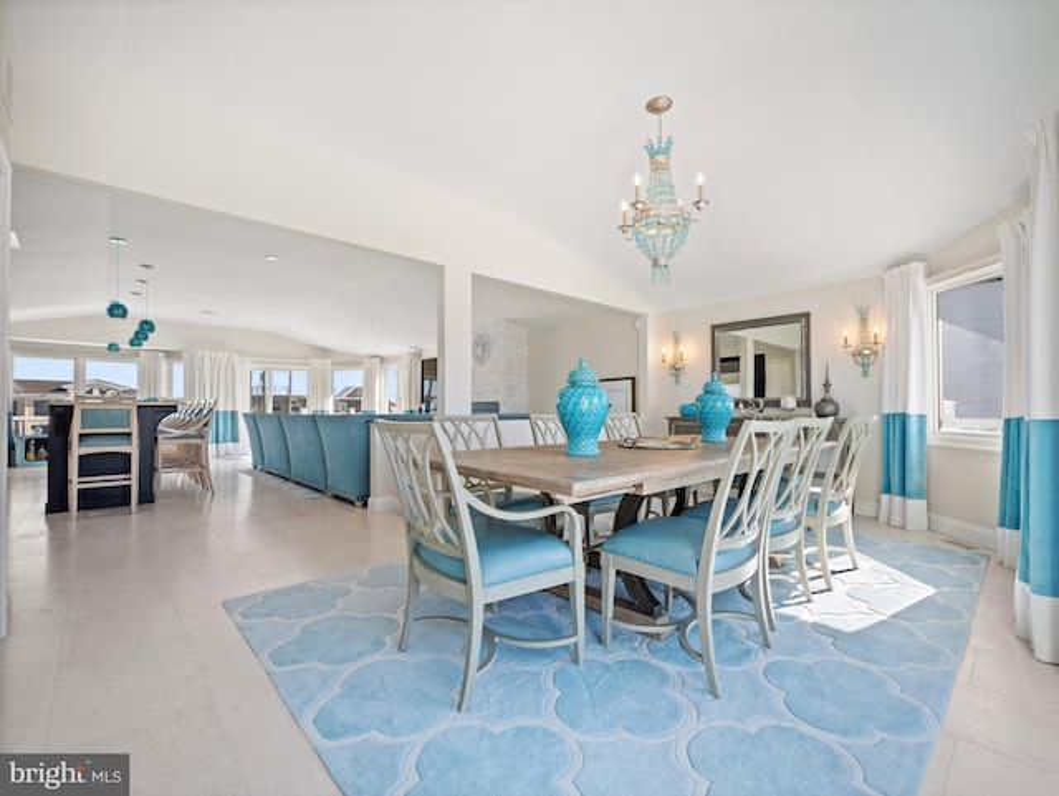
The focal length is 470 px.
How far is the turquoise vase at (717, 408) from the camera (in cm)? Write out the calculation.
Opposite edges: (714, 372), (714, 443)
Real size ≈ 40.1 cm
Size in pixels = 443 - 372 = 71 px
Depth = focal length × real size / size in pixels = 470 × 40.1 / 71 = 265.5 cm
